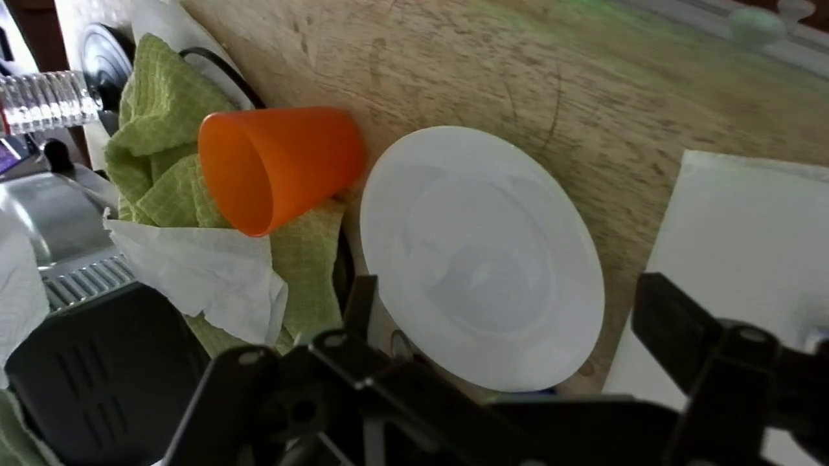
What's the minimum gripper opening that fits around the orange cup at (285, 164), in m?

About 0.068 m

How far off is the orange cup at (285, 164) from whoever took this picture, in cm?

About 26.5 cm

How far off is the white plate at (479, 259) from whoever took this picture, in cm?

About 28.7 cm

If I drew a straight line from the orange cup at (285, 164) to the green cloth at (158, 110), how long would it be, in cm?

About 19.6 cm

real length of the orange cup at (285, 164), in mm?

About 105 mm

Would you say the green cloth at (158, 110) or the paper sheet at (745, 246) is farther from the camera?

The green cloth

